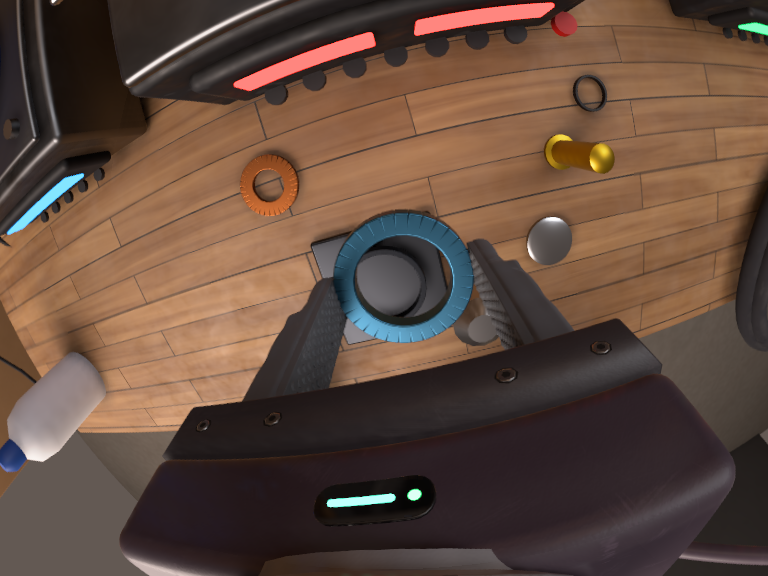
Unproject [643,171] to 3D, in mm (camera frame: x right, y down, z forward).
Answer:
(417, -187, 450)

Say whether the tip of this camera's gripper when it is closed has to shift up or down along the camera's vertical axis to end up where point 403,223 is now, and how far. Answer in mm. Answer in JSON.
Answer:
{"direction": "up", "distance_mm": 25}

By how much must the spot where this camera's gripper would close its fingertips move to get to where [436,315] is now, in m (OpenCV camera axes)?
(0.016, 0.018, -0.003)

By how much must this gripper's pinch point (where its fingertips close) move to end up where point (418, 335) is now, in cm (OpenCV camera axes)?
(0.7, 2.9, 0.2)

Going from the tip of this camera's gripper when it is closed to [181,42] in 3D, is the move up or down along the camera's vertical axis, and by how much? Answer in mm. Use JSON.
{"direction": "up", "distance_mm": 193}

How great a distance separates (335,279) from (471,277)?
67 mm

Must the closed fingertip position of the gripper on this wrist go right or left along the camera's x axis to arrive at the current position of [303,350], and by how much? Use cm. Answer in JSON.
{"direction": "left", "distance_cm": 3.9}

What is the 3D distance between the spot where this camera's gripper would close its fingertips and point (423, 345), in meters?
0.418

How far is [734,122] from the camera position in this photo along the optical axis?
386 millimetres

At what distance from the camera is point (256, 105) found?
44.2 cm

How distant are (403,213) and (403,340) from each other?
68 millimetres

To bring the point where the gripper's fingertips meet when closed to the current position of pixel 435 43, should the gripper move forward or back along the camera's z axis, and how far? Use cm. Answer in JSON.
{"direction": "forward", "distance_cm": 15.8}

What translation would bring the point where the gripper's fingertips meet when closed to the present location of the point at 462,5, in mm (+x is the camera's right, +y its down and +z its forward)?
(58, -244, 56)

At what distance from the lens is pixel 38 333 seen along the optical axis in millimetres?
639

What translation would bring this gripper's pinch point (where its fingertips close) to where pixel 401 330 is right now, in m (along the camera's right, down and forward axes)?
(-0.002, 0.026, 0.001)

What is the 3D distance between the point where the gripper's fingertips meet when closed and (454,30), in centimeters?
31.6

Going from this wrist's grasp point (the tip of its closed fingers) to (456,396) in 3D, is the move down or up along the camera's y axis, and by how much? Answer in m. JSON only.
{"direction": "down", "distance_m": 0.025}

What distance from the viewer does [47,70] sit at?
0.779 ft

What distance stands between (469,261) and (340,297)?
66 mm

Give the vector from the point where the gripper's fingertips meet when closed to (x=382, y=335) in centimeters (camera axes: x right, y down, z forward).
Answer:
(-1.2, 2.9, 0.3)
